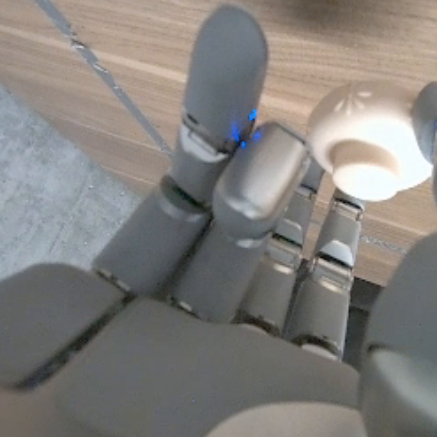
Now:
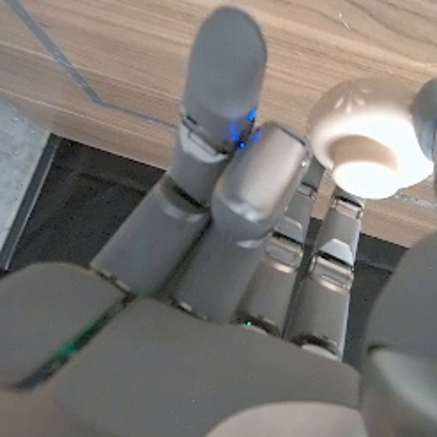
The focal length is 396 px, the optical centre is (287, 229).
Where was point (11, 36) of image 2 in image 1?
[128, 132]
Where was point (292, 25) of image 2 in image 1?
hidden
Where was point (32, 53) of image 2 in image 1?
[143, 145]
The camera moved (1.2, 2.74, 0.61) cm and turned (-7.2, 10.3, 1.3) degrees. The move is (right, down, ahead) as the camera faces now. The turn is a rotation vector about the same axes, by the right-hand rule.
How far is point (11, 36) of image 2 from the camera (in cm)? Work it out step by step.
Match in image 1: (128, 132)
Lens distortion: small, but non-square pixels can throw off triangulation
Depth ≈ 41.7 cm
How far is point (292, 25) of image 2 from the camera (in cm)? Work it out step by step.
Match in image 1: hidden, so can't triangulate
Depth ≈ 26.9 cm
